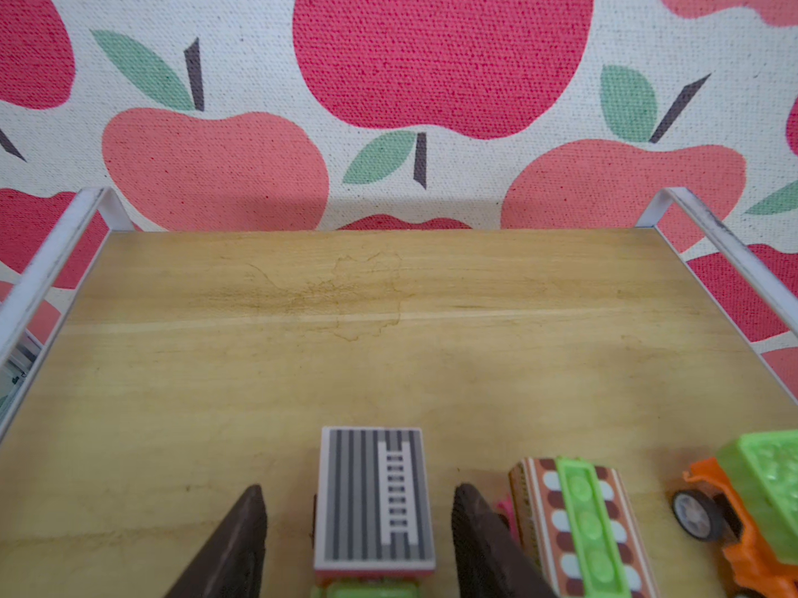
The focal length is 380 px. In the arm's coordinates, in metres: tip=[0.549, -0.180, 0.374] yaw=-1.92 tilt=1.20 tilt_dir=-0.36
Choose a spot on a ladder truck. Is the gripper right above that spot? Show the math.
Ladder truck: pixel (375, 498)
Where the gripper would land: (357, 502)
Error right in the picture ~ 0.004 m
Error up in the picture ~ -0.002 m
Picture right, in the arm's axes = (cos(yaw), sin(yaw)) = (cos(-1.92), sin(-1.92)) = (-0.342, -0.940)
Picture up, in the arm's axes = (-sin(yaw), cos(yaw)) = (0.940, -0.342)
Move = error right * picture right + error up * picture up = 0.004 * (-0.342, -0.940) + (-0.002) * (0.940, -0.342) = (-0.003, -0.003) m
Target = tip + move = (0.549, -0.180) + (-0.003, -0.003) = (0.546, -0.183) m
Distance to move = sqrt((-0.003)**2 + (-0.003)**2) = 0.004 m
Lined up (within 0.02 m)? 0.004 < 0.02, so yes
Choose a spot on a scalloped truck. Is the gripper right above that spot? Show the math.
Scalloped truck: pixel (587, 533)
Where the gripper would land: (357, 502)
Error right in the picture ~ 0.053 m
Error up in the picture ~ -0.007 m
Picture right, in the arm's axes = (cos(yaw), sin(yaw)) = (cos(-1.92), sin(-1.92)) = (-0.342, -0.940)
Picture up, in the arm's axes = (-sin(yaw), cos(yaw)) = (0.940, -0.342)
Move = error right * picture right + error up * picture up = 0.053 * (-0.342, -0.940) + (-0.007) * (0.940, -0.342) = (-0.025, -0.047) m
Target = tip + move = (0.549, -0.180) + (-0.025, -0.047) = (0.524, -0.227) m
Distance to move = sqrt((-0.025)**2 + (-0.047)**2) = 0.053 m
Lined up (within 0.02 m)? 0.053 >= 0.02, so no
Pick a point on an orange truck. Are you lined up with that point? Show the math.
Orange truck: pixel (789, 533)
Where the gripper would land: (357, 502)
Error right in the picture ~ 0.108 m
Error up in the picture ~ -0.007 m
Picture right, in the arm's axes = (cos(yaw), sin(yaw)) = (cos(-1.92), sin(-1.92)) = (-0.342, -0.940)
Picture up, in the arm's axes = (-sin(yaw), cos(yaw)) = (0.940, -0.342)
Move = error right * picture right + error up * picture up = 0.108 * (-0.342, -0.940) + (-0.007) * (0.940, -0.342) = (-0.044, -0.099) m
Target = tip + move = (0.549, -0.180) + (-0.044, -0.099) = (0.505, -0.279) m
Distance to move = sqrt((-0.044)**2 + (-0.099)**2) = 0.108 m
Lined up (within 0.02 m)? 0.108 >= 0.02, so no
